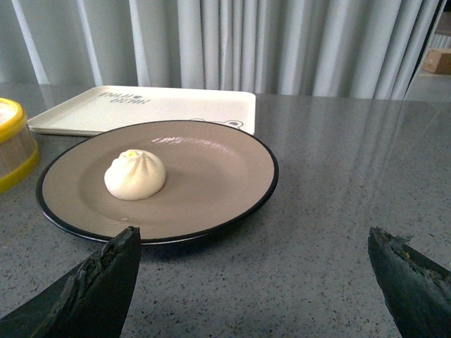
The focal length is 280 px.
1. How far across, left or right, is the steamer basket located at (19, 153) from the jaws?
(A) right 10.0 inches (B) left 10.0 inches
(B)
2. What is the depth gap between the gripper fingertips and the steamer basket, along the approach direction only?
(A) 4.9 inches (B) 15.6 inches (C) 8.7 inches (D) 27.9 inches
(C)
